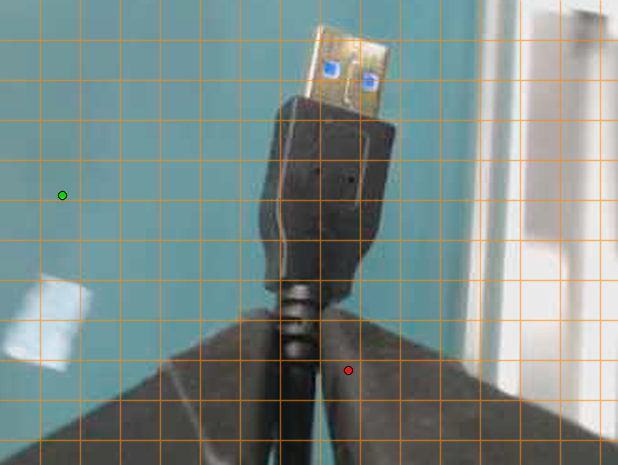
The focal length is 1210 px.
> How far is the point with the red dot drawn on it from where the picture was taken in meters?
Maybe 0.13 metres.
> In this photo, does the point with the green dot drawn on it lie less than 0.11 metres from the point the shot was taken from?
No.
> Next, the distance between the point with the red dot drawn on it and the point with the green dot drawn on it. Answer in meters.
Roughly 0.12 metres in a straight line.
